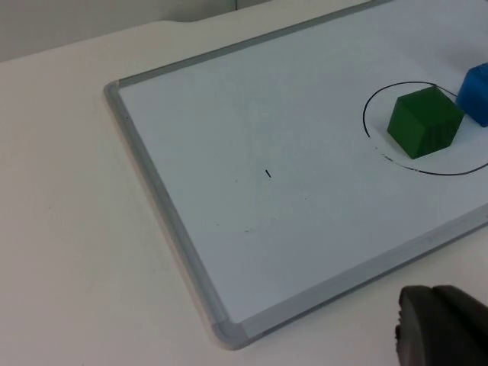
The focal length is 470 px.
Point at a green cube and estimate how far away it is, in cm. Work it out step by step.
Location: (425, 120)
Edges: (399, 97), (448, 146)
Apparent size = sqrt((448 - 399)**2 + (146 - 97)**2) = 69 px
Physical size ~ 7.6 cm
Distance from the camera = focal length * physical size / apparent size = 470 * 7.6 / 69 = 51.8 cm
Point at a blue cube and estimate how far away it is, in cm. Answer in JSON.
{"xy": [471, 101], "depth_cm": 51.4}
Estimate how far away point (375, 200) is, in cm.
47.3
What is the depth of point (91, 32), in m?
0.695
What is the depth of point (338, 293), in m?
0.412
